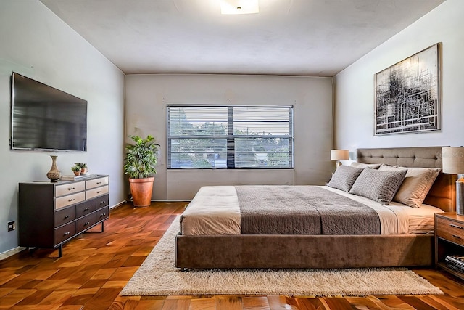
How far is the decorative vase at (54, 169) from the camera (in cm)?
271.3
